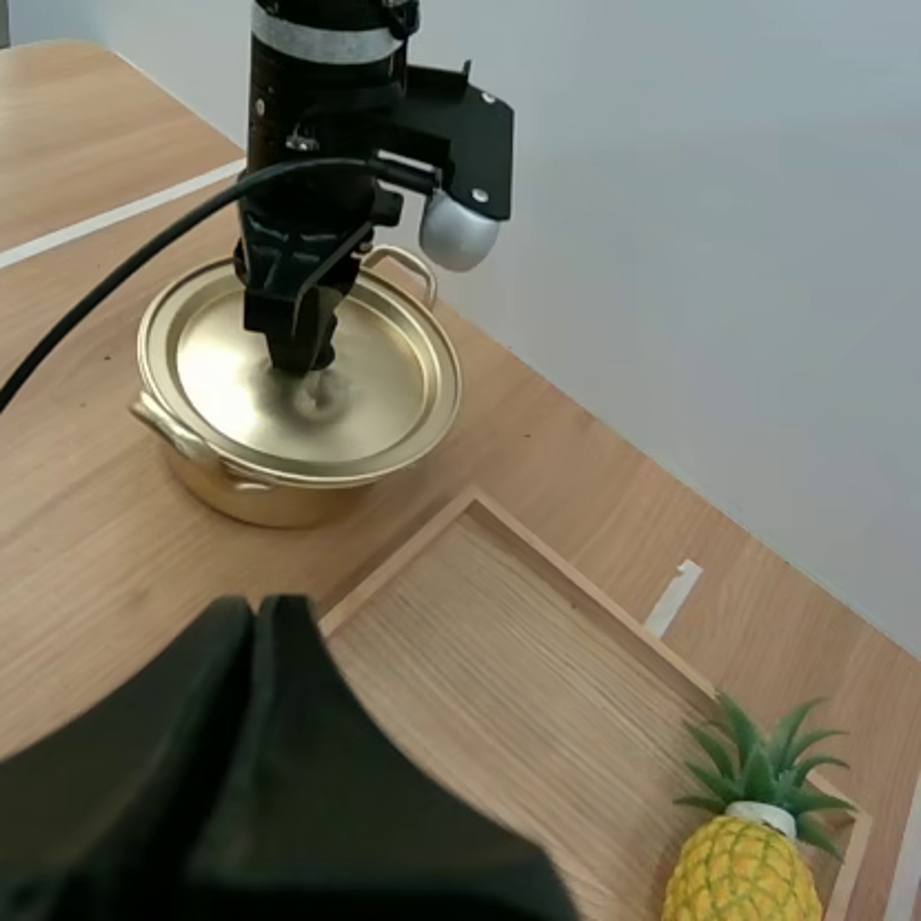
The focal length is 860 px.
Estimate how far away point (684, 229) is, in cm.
50.6
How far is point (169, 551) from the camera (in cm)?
44.4
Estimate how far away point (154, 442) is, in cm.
48.7
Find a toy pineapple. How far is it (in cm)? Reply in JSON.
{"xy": [742, 871], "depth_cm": 34.5}
